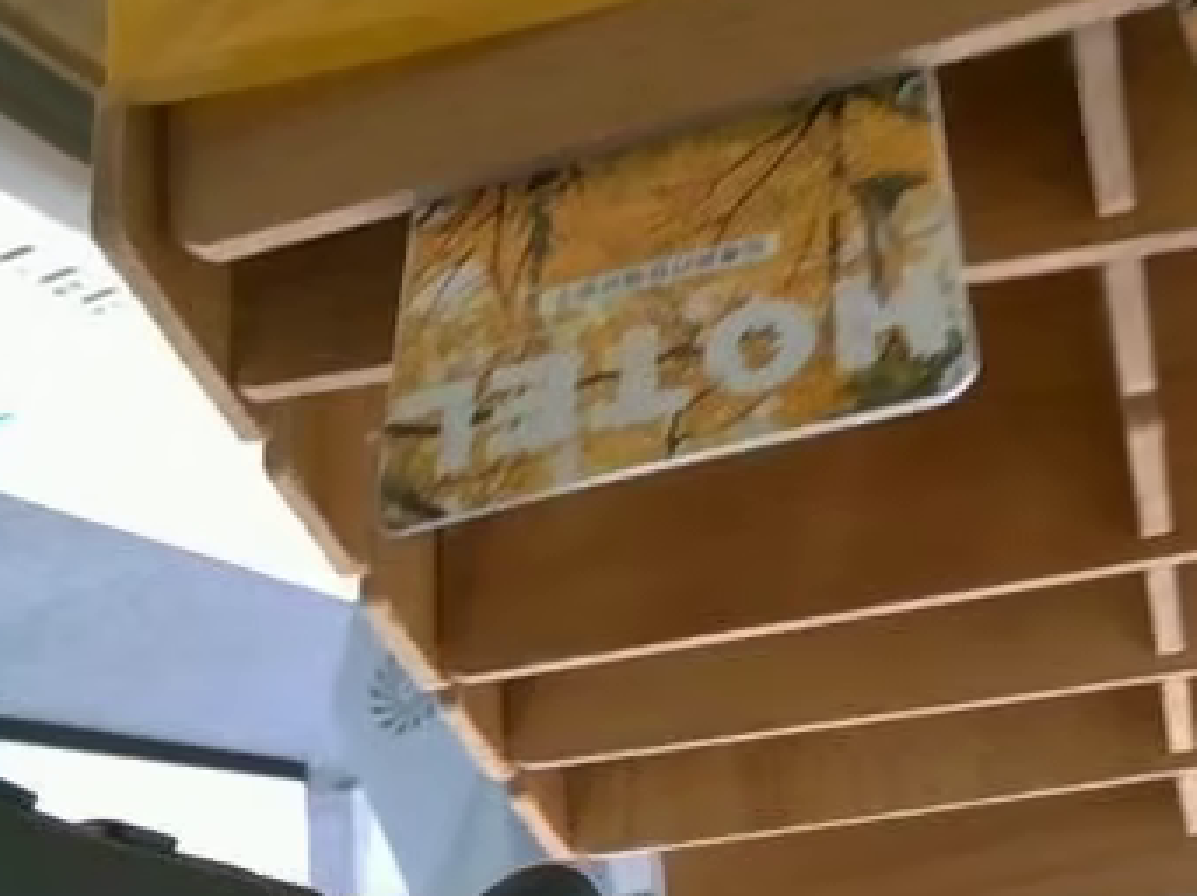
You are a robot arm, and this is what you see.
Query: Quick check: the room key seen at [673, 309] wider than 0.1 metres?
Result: no
